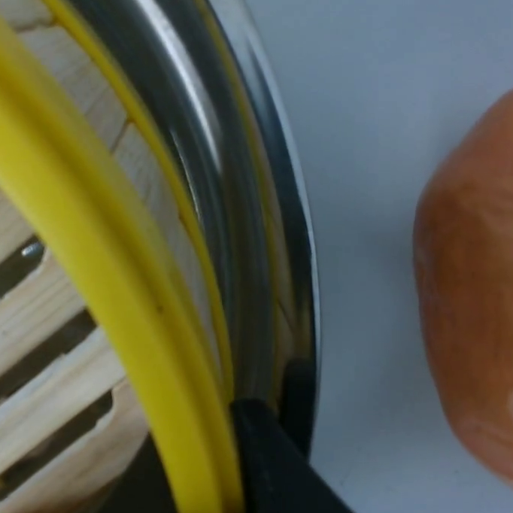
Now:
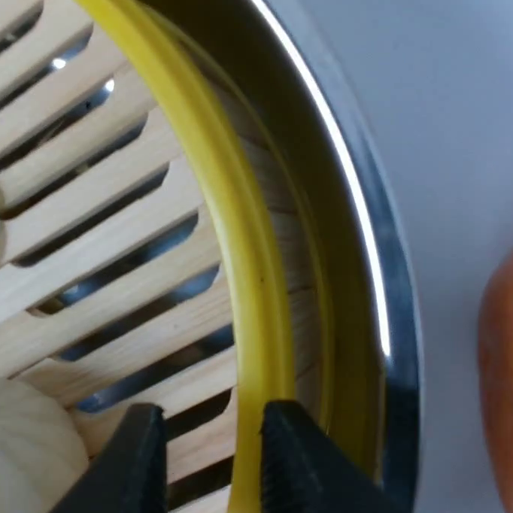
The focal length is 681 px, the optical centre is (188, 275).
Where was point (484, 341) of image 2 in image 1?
[419, 256]
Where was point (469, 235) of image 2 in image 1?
[402, 148]
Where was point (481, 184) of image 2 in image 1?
[411, 93]
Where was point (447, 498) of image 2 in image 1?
[398, 422]
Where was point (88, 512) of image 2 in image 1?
on the gripper
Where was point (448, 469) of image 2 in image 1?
[397, 393]
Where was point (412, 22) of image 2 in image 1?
out of view
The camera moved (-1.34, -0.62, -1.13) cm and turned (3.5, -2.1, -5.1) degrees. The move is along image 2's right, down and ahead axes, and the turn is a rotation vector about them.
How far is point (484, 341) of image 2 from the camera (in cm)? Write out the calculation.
In image 1: (419, 256)
Lens distortion: small
With the camera's turn undone = (419, 256) rotated by (-3.5, 2.1, 5.1) degrees = (446, 320)
Disparity in x = 446 − 484 = -38 px
Pixels from centre = 446 − 188 = 258 px
Depth = (focal length × move right − pixels from centre × move ahead) ÷ disparity = (681 × (-1.34) − 258 × (-1.13)) ÷ (-38) = (-912.54 − (-291.54)) ÷ (-38) = -621 ÷ (-38) = 16.3 cm
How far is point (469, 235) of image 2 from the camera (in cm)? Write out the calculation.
In image 1: (402, 148)
Lens distortion: small
With the camera's turn undone = (402, 148) rotated by (-3.5, 2.1, 5.1) degrees = (436, 210)
Disparity in x = 436 − 469 = -33 px
Pixels from centre = 436 − 188 = 248 px
Depth = (focal length × move right − pixels from centre × move ahead) ÷ disparity = (681 × (-1.34) − 248 × (-1.13)) ÷ (-33) = (-912.54 − (-280.24)) ÷ (-33) = -632.3 ÷ (-33) = 19.2 cm
